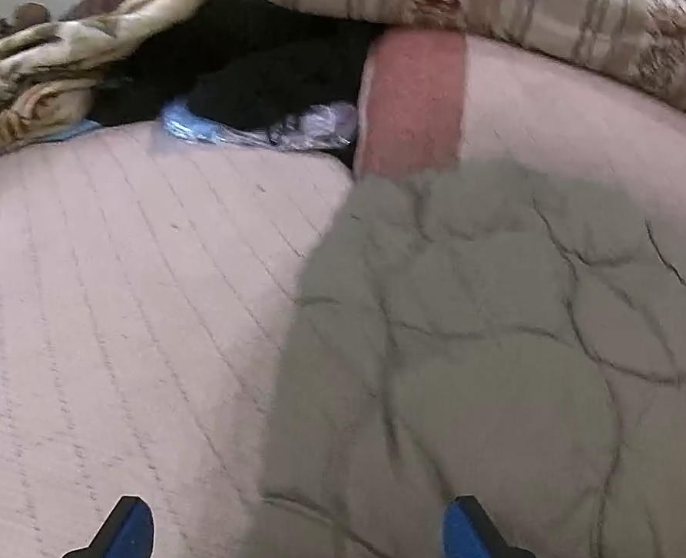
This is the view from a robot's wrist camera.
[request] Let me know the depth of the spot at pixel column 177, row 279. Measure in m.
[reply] around 0.341 m
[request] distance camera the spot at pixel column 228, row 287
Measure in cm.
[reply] around 34.2 cm
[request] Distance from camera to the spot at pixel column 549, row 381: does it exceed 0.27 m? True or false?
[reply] false
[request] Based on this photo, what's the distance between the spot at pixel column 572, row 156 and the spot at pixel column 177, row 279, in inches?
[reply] around 16.7 in
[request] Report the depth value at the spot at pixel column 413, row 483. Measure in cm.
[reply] around 13.7 cm
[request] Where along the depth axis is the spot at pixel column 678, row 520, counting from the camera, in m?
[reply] around 0.123 m
